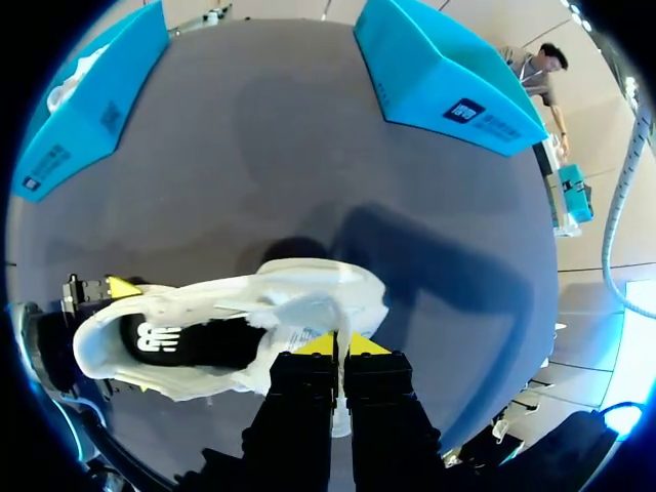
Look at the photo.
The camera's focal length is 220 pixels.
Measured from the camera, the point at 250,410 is 18.6 cm away.
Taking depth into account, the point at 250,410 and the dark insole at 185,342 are 12.0 cm apart.
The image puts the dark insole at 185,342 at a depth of 13.8 cm.
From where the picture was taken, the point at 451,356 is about 27.3 cm away.
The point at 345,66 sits 26.2 cm from the camera.
